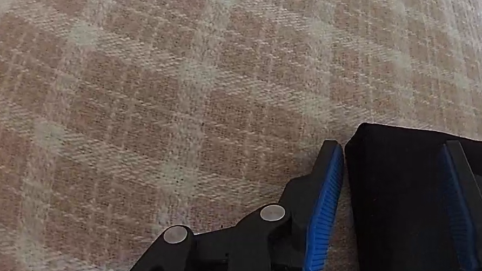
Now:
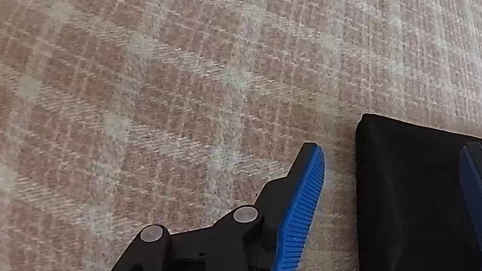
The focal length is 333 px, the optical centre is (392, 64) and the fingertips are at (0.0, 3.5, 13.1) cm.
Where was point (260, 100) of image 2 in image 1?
[226, 101]
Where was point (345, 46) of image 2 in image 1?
[337, 34]
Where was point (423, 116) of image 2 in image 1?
[437, 118]
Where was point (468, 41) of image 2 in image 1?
out of view
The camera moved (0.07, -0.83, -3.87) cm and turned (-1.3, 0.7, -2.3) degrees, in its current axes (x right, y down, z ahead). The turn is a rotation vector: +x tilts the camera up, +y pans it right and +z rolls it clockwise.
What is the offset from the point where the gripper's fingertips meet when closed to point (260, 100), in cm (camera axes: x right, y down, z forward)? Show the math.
Match in image 1: (226, 101)
Lens distortion: too large to triangulate
Depth ≈ 14.7 cm
Right of the camera ≈ -6.2 cm
Down from the camera ≈ 1.7 cm
From the fingertips = (right, down, depth) − fingertips = (-6.2, 1.7, 14.7) − (0.0, 3.5, 13.1) = (-6.2, -1.8, 1.6) cm
Between the fingers? no
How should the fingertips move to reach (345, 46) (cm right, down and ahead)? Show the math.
Match in image 1: (337, 34)
Lens distortion: small
Corrected for the turn = (337, 34) rotated by (1.3, -0.7, 2.3) degrees = (334, 24)
Disparity in y = 24 − 46 = -22 px
Pixels from centre = 24 − 64 = -40 px
Depth = (focal length × move down − pixels from centre × move ahead) ÷ disparity = (333 × (-0.83) − (-40) × (-3.87)) ÷ (-22) = (-276.39 − 154.8) ÷ (-22) = -431.19 ÷ (-22) = 19.6 cm
Right of the camera = (x − centre x) × depth ÷ focal length = (345 − 392) × 19.6 ÷ 333 = -2.8 cm
Down from the camera = (y − centre y) × depth ÷ focal length = (46 − 64) × 19.6 ÷ 333 = -1.1 cm
From the fingertips = (right, down, depth) − fingertips = (-2.8, -1.1, 19.6) − (0.0, 3.5, 13.1) = (-2.8, -4.6, 6.5) cm
Between the fingers? no
